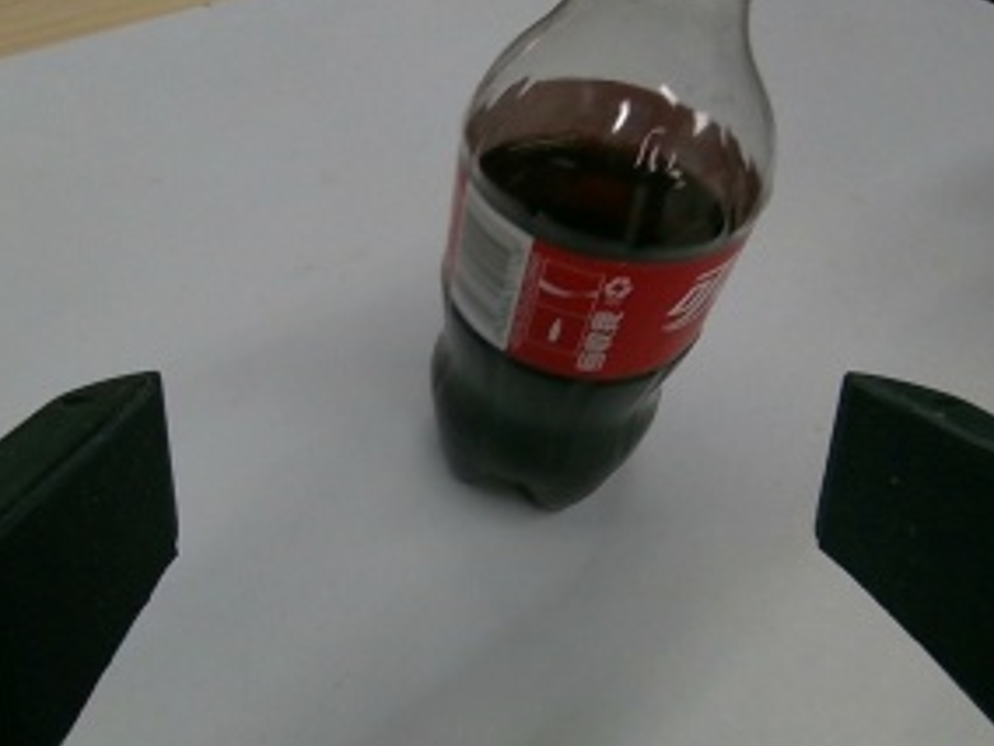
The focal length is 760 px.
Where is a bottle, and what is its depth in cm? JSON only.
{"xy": [614, 148], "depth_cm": 13.9}
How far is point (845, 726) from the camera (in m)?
0.19
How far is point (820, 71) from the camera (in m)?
0.38
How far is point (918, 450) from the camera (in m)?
0.09
